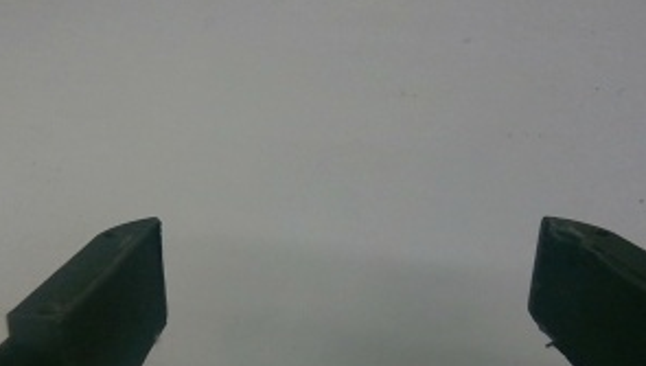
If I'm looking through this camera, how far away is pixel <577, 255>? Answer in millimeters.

84

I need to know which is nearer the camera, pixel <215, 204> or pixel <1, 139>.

pixel <215, 204>

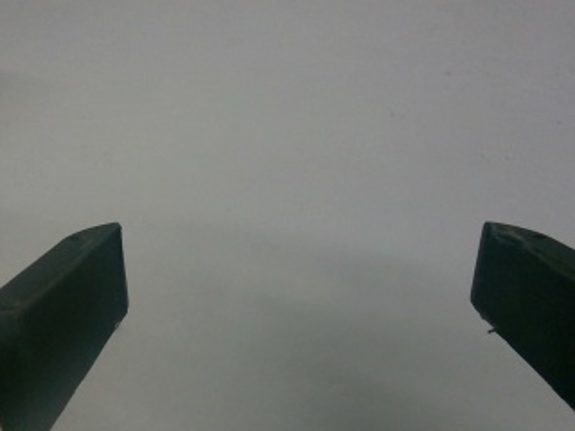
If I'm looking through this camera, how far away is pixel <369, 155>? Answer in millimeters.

209

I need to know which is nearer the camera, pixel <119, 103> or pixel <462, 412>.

pixel <462, 412>

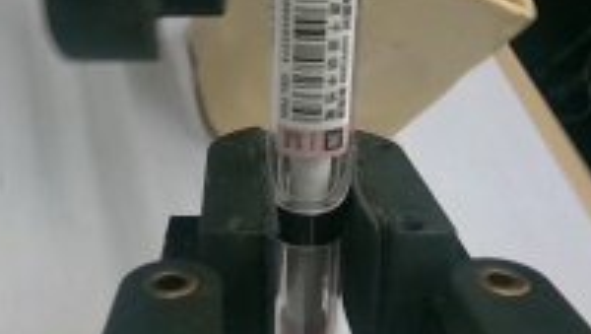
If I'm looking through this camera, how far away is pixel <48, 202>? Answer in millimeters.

198

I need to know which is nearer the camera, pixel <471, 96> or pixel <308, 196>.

pixel <308, 196>

